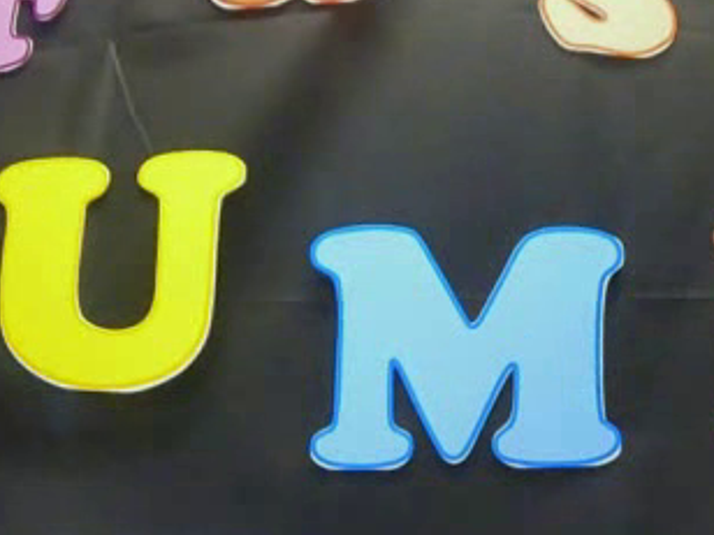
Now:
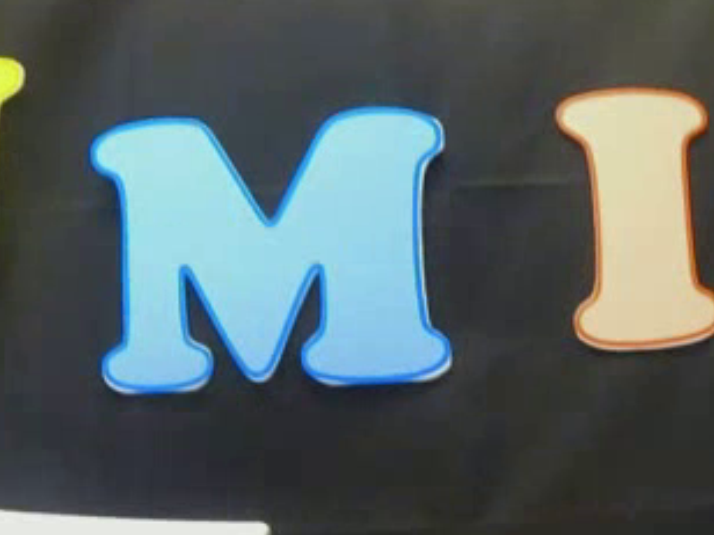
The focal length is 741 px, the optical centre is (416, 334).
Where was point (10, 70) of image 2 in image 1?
[232, 165]
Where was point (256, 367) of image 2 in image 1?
[452, 450]
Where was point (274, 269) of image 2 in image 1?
[474, 366]
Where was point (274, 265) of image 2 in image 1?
[474, 362]
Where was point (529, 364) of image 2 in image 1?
[684, 452]
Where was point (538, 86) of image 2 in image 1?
[701, 210]
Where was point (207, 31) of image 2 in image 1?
[418, 144]
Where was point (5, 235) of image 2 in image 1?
[223, 320]
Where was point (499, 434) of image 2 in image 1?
[657, 511]
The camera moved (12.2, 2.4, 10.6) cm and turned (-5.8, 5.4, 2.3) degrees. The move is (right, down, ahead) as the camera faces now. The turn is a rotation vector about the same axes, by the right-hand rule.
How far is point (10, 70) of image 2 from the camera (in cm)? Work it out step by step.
Same point in image 1: (232, 165)
Lens distortion: too large to triangulate
Depth by eye ≈ 62.8 cm
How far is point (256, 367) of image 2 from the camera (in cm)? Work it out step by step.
Same point in image 1: (452, 450)
Lens distortion: too large to triangulate
Depth by eye ≈ 66.3 cm
